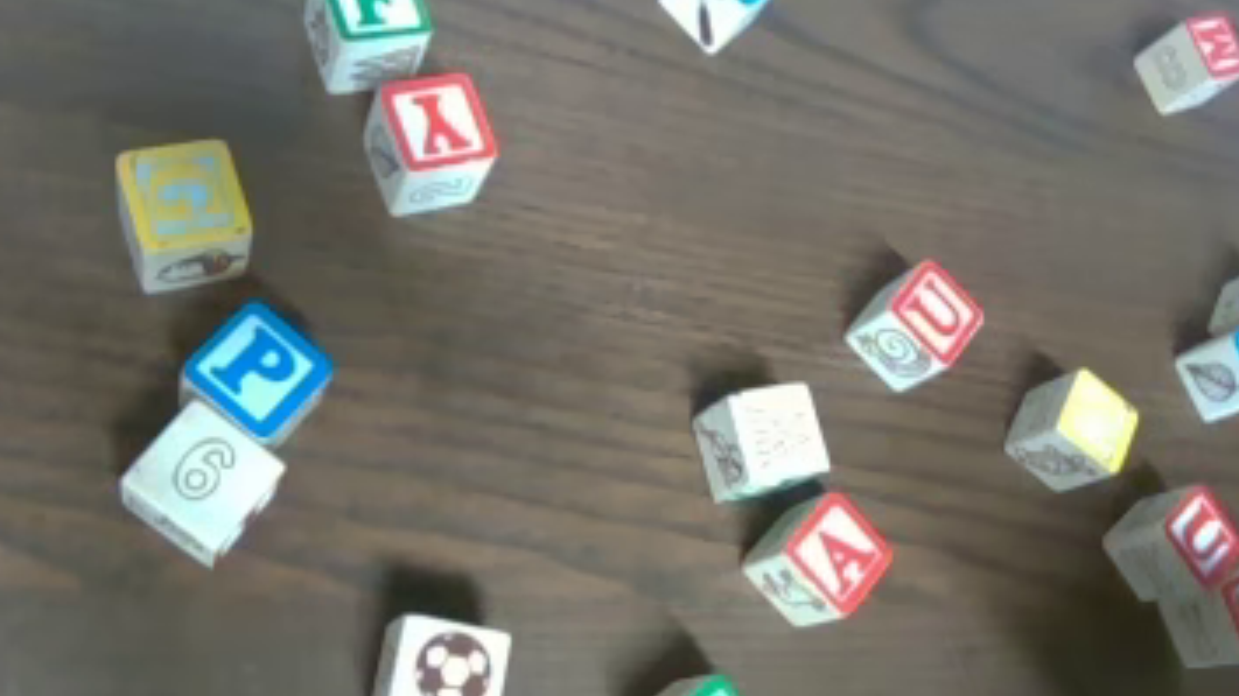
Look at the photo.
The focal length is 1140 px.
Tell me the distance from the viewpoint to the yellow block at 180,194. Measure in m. about 0.311 m
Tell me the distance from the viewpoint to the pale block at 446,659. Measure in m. about 0.305 m
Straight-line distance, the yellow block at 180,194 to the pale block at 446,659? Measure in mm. about 147 mm
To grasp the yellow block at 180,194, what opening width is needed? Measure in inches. about 1.2 in
